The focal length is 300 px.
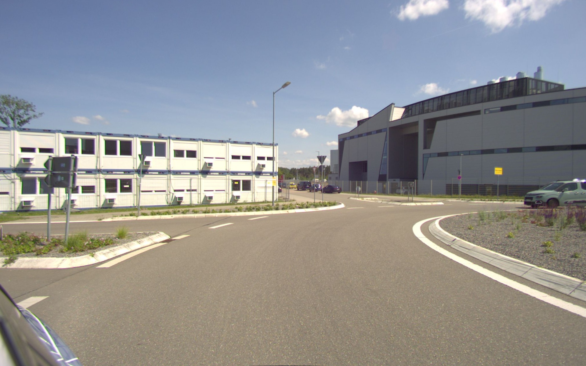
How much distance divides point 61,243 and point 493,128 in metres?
54.2

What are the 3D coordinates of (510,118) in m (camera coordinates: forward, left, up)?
(44.52, -32.50, 9.07)

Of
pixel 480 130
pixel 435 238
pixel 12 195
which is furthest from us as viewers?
pixel 480 130

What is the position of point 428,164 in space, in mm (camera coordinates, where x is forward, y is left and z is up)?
(54444, -24932, 2973)

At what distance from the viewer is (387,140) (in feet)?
211

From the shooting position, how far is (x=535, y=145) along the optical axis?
4258cm

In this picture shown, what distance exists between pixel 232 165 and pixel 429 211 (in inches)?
656

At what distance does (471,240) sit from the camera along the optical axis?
654 cm

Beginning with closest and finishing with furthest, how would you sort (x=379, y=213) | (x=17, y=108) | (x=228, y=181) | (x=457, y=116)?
(x=379, y=213) → (x=228, y=181) → (x=457, y=116) → (x=17, y=108)

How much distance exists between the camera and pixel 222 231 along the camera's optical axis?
382 inches

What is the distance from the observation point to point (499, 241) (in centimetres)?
634

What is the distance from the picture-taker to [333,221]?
12250mm

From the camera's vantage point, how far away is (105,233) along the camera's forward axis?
9006mm

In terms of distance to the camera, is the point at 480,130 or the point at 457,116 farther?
the point at 457,116

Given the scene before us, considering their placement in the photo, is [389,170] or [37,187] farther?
[389,170]

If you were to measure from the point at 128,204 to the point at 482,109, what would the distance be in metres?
50.1

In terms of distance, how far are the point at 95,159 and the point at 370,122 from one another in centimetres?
5814

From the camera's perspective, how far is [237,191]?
2760 centimetres

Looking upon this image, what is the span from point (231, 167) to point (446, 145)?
4033 centimetres

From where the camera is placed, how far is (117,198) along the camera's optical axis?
23249 millimetres

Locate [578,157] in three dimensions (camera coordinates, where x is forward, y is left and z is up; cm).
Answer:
(3970, -3785, 305)

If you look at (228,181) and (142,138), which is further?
(228,181)

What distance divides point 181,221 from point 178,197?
1271 centimetres
